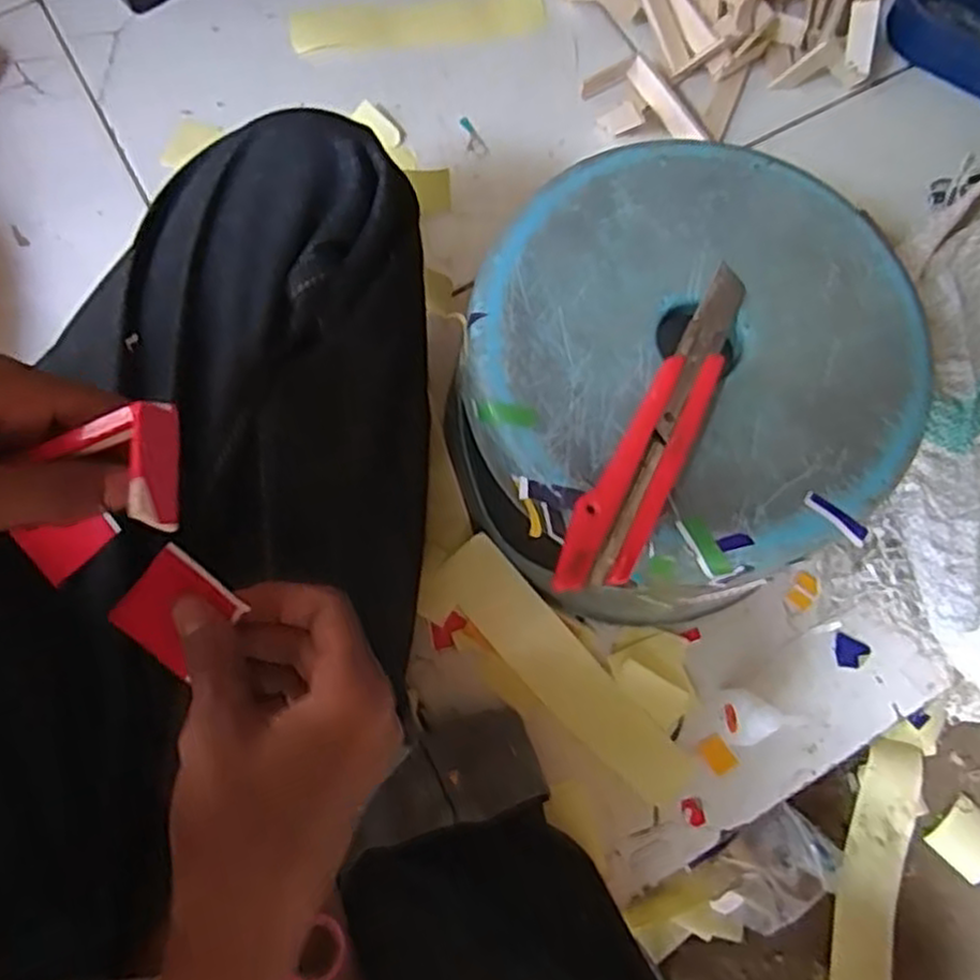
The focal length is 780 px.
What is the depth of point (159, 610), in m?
0.316
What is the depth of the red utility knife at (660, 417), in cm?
35.7
